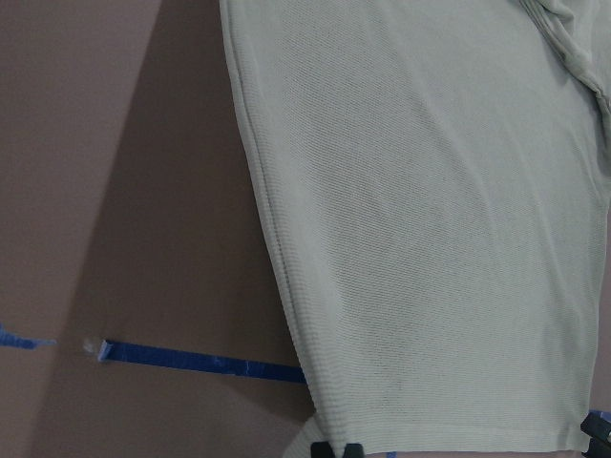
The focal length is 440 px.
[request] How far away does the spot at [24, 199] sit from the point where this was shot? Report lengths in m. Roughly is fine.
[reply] 0.22
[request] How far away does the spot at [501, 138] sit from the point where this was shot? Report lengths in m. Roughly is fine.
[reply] 0.43
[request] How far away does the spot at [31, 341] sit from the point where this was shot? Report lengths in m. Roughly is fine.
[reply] 0.22
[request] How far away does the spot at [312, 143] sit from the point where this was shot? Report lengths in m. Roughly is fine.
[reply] 0.31
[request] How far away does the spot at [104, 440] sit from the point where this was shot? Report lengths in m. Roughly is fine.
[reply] 0.23
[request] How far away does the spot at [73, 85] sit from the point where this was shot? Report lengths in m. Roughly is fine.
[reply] 0.23
